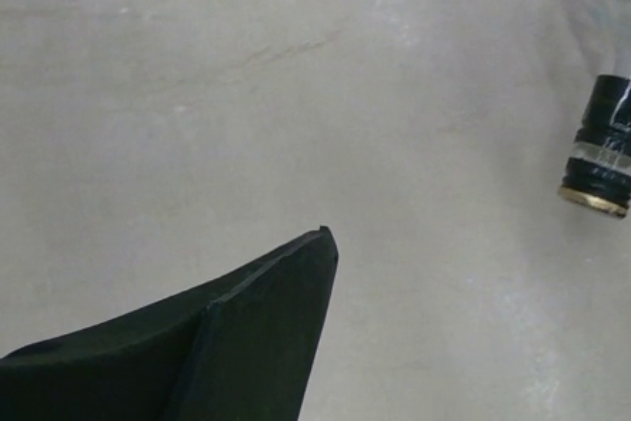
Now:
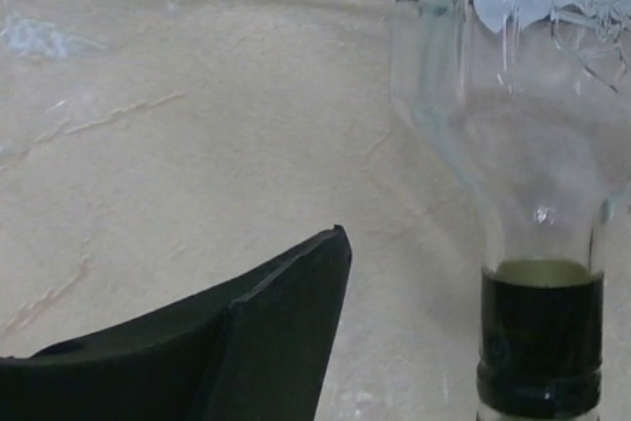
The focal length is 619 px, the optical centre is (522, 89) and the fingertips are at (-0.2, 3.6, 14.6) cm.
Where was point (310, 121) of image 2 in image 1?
out of view
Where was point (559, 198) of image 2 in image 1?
out of view
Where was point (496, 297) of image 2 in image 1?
[604, 83]
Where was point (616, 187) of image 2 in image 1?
out of view
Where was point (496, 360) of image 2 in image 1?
[594, 118]
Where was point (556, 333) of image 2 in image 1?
out of view
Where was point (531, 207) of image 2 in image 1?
out of view
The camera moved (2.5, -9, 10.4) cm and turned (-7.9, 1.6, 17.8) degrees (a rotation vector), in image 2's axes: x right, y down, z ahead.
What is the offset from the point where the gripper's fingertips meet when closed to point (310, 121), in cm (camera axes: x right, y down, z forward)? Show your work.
Same point in image 1: out of view, so can't triangulate
Estimated depth ≈ 19.3 cm
Right of the camera = (x − centre x) × depth ÷ focal length = (310 − 522) × 19.3 ÷ 619 = -6.6 cm
Down from the camera = (y − centre y) × depth ÷ focal length = (121 − 89) × 19.3 ÷ 619 = 1.0 cm
Offset = (right, down, depth) − fingertips = (-6.6, 1.0, 19.3) − (-0.2, 3.6, 14.6) = (-6.4, -2.6, 4.7) cm
If I closed now, would that point be between the fingertips? no
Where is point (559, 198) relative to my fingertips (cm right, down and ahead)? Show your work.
Same point in image 1: out of view, so can't triangulate
Estimated depth ≈ 13.7 cm
Right of the camera = (x − centre x) × depth ÷ focal length = (559 − 522) × 13.7 ÷ 619 = 0.8 cm
Down from the camera = (y − centre y) × depth ÷ focal length = (198 − 89) × 13.7 ÷ 619 = 2.4 cm
Offset = (right, down, depth) − fingertips = (0.8, 2.4, 13.7) − (-0.2, 3.6, 14.6) = (1.0, -1.2, -0.9) cm
If I closed now, would that point be between the fingertips? maybe
